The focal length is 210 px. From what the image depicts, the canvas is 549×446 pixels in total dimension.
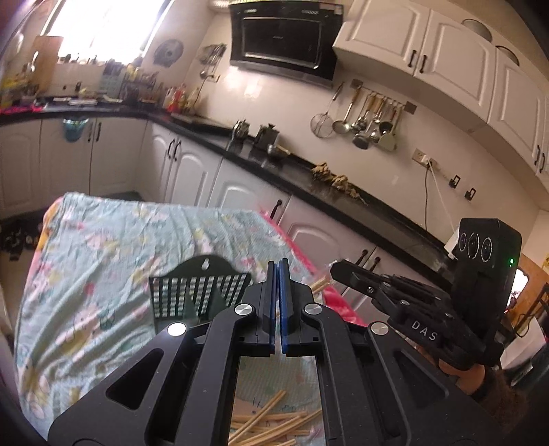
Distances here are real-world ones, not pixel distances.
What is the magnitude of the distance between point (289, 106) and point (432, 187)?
1072 millimetres

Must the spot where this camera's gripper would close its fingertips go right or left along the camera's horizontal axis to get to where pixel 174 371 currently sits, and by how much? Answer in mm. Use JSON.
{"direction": "left", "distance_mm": 30}

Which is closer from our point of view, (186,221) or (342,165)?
(186,221)

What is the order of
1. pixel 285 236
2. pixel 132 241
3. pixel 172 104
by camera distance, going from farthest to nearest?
pixel 172 104
pixel 285 236
pixel 132 241

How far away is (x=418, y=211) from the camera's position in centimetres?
106.7

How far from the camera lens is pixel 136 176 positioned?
139.4 centimetres

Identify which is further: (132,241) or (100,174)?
(100,174)

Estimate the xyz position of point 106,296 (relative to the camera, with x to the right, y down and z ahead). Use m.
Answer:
(-0.312, 0.146, 0.283)

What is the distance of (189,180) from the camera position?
110.8 centimetres

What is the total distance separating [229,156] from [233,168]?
0.058 m

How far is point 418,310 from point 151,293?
32.5 cm

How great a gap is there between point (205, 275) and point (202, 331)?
0.251 m

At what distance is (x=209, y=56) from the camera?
151.0 centimetres

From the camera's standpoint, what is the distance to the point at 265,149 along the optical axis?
1.286m

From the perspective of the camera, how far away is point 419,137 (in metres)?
0.976

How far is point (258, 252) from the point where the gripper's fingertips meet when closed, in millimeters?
500

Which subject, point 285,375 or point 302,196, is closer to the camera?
point 285,375

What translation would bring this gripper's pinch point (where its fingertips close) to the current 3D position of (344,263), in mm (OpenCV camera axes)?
(59, 2, 36)

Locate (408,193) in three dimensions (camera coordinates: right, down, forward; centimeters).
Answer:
(80.2, -15.2, 108.1)

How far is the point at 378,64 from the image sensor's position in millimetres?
775

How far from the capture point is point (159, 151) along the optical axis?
120.0 centimetres

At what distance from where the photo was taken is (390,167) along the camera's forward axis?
1.104m

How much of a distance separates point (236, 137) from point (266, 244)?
0.871 meters

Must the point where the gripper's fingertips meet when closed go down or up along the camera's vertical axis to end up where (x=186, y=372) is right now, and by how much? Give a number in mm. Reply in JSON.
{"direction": "down", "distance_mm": 18}

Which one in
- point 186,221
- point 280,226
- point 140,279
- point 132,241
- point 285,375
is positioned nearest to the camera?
point 285,375

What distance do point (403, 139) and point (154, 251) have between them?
132.7 centimetres

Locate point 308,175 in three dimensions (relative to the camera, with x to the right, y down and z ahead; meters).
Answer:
(0.187, -0.235, 1.115)
